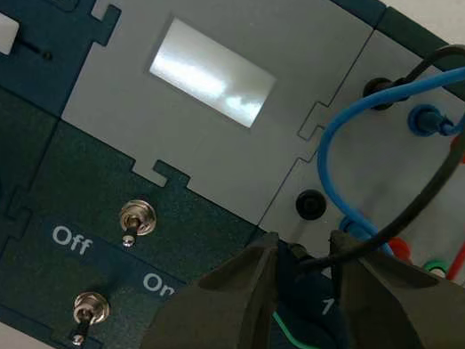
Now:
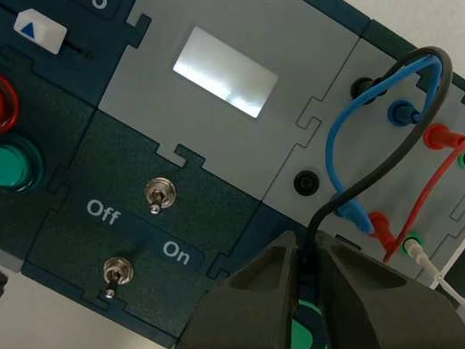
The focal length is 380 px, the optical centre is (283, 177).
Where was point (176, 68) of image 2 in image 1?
[152, 69]
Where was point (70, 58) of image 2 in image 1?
[25, 59]
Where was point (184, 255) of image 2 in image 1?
[168, 290]
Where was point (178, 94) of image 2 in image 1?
[155, 101]
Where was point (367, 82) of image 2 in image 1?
[384, 83]
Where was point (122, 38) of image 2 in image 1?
[86, 34]
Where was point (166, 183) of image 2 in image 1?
[144, 207]
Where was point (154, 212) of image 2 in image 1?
[128, 241]
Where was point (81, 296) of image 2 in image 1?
[50, 337]
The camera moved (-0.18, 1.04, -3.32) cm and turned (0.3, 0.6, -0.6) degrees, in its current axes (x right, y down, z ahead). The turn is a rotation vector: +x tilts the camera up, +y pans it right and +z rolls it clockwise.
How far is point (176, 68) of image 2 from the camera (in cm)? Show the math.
In image 1: (152, 69)
Lens distortion: small
Corrected for the turn = (152, 69) rotated by (-0.3, -0.6, 0.6) degrees = (149, 69)
Shift in x = 149 − 176 = -27 px
Pixels from centre = 149 − 283 = -134 px
Depth = (focal length × move right − pixels from centre × move ahead) ÷ shift = (380 × (-0.18) − (-134) × (-3.32)) ÷ (-27) = (-68.4 − 444.88) ÷ (-27) = -513.28 ÷ (-27) = 19.0 cm
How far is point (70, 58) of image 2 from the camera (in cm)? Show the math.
In image 1: (25, 59)
Lens distortion: small
Corrected for the turn = (25, 59) rotated by (-0.3, -0.6, 0.6) degrees = (21, 58)
Shift in x = 21 − 70 = -49 px
Pixels from centre = 21 − 283 = -262 px
Depth = (focal length × move right − pixels from centre × move ahead) ÷ shift = (380 × (-0.18) − (-262) × (-3.32)) ÷ (-49) = (-68.4 − 869.84) ÷ (-49) = -938.24 ÷ (-49) = 19.1 cm
